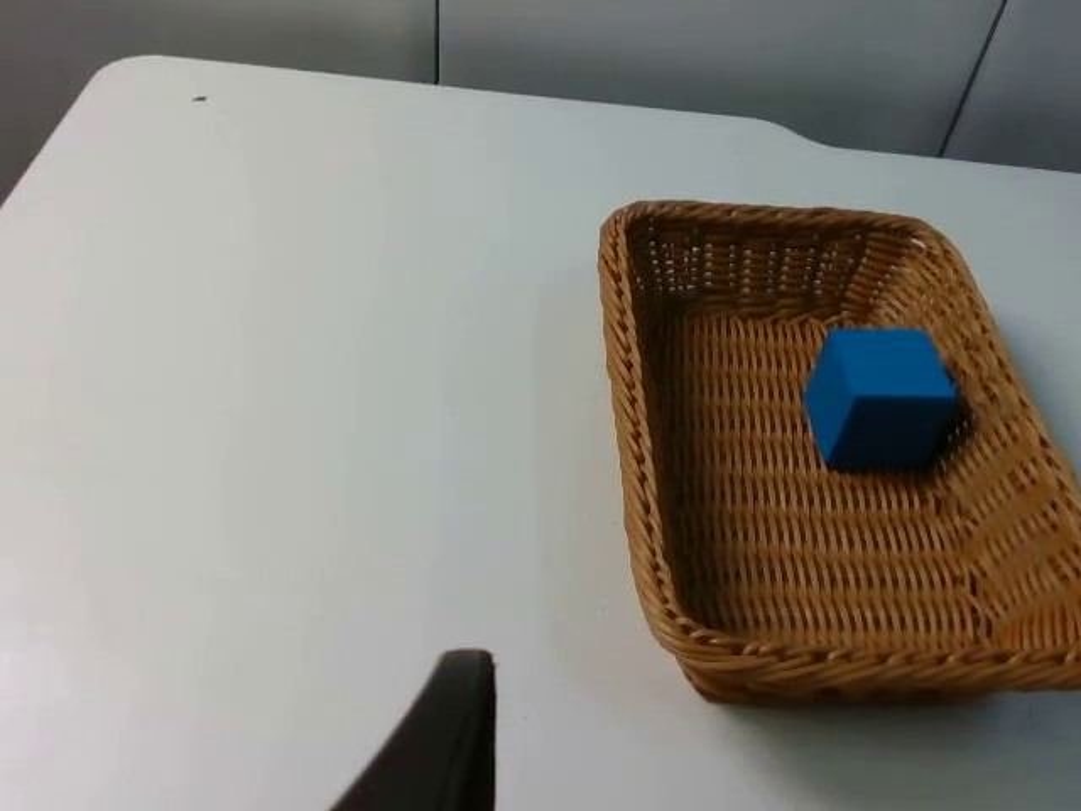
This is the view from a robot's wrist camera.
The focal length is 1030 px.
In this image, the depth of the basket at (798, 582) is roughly 48.2 cm.
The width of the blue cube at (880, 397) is 7.6 cm.
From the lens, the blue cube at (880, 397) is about 49.3 cm away.
